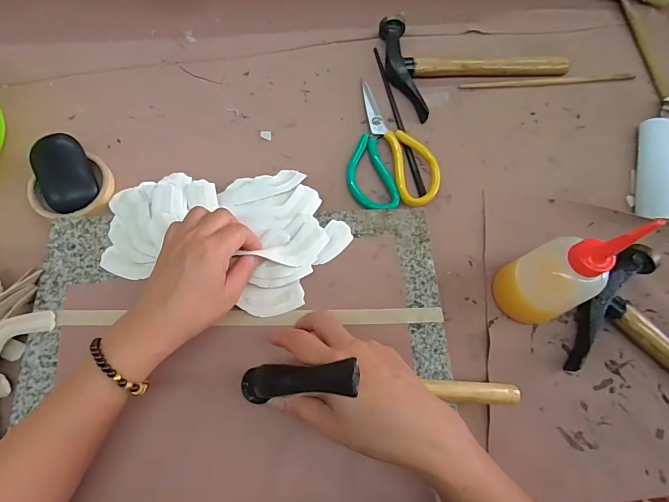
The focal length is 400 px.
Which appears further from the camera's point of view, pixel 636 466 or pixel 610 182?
pixel 610 182

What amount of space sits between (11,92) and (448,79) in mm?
561

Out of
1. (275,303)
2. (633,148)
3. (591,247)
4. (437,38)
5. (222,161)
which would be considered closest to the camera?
(591,247)

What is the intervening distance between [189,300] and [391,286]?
0.199 metres

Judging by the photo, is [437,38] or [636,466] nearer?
[636,466]

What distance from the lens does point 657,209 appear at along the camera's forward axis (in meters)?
0.467

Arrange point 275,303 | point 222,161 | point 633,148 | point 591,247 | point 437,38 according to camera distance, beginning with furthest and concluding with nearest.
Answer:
point 437,38 → point 633,148 → point 222,161 → point 275,303 → point 591,247

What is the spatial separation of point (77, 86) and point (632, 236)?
0.610 meters

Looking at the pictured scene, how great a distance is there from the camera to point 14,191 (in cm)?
41.5

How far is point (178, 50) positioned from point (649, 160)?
1.970ft

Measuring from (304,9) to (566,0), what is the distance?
36.1 centimetres

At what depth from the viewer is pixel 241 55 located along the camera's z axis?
0.531 m

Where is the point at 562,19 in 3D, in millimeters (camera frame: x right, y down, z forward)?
(309, -316, 574)

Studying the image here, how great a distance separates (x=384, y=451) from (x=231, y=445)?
153 millimetres

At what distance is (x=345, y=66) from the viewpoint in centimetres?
53.0

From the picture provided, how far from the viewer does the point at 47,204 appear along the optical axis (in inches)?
16.50

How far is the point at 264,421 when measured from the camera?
347 millimetres

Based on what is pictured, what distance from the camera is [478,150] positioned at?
503mm

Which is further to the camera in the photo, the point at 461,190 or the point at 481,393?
the point at 461,190

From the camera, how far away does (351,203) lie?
1.511ft

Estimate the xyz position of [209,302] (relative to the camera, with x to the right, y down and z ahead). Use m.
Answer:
(-0.099, 0.040, 0.308)

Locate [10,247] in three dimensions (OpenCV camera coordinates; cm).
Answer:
(-35.2, -0.4, 40.6)

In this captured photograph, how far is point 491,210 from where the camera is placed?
0.471 metres
